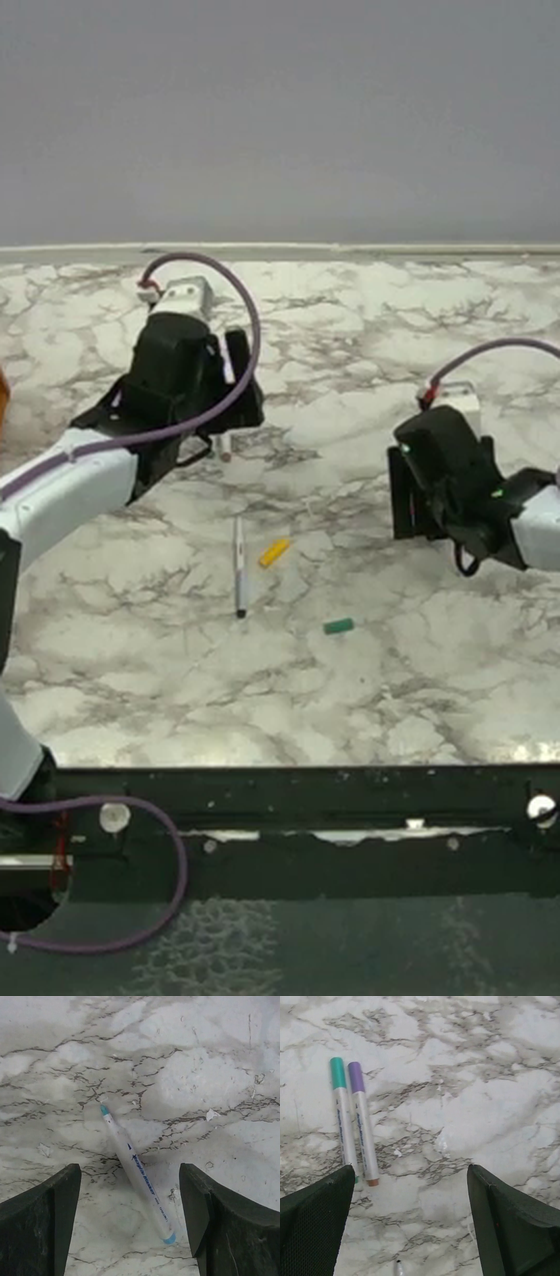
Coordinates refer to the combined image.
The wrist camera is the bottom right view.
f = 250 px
the pale purple cap located at column 356, row 1076 distance along gripper axis: 13 centimeters
fingertip distance (the teal cap located at column 337, row 1072): 15 centimeters
required lateral move for the pale purple cap located at column 356, row 1076: left
